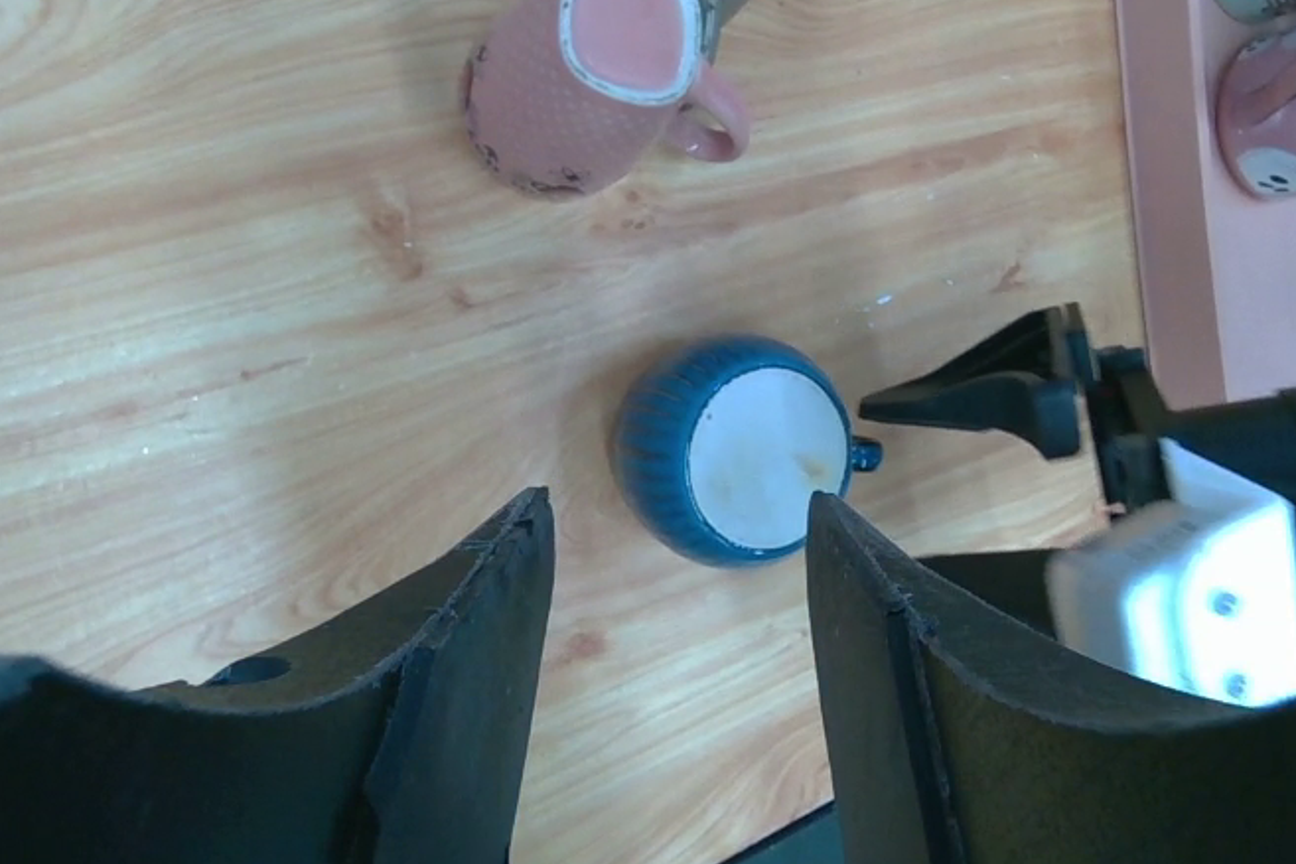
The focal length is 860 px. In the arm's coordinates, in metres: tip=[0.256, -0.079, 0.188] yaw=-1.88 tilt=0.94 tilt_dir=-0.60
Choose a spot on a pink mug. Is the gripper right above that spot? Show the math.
Pink mug: at (586, 79)
Going straight down, the gripper lands at: (495, 446)
Gap right in the picture ≈ 0.008 m
Gap up in the picture ≈ 0.107 m
Picture right, in the arm's axes = (cos(yaw), sin(yaw)) = (cos(-1.88), sin(-1.88)) = (-0.304, -0.953)
Picture up, in the arm's axes = (-sin(yaw), cos(yaw)) = (0.953, -0.304)
Move = gap right · picture right + gap up · picture up = 0.008 · (-0.304, -0.953) + 0.107 · (0.953, -0.304) = (0.100, -0.040) m
Target = tip + move = (0.256, -0.079) + (0.100, -0.040) = (0.356, -0.119) m
Length of the move = √(0.100² + (-0.040)²) = 0.108 m
Lined up (within 0.02 m)? 0.108 ≥ 0.02, so no
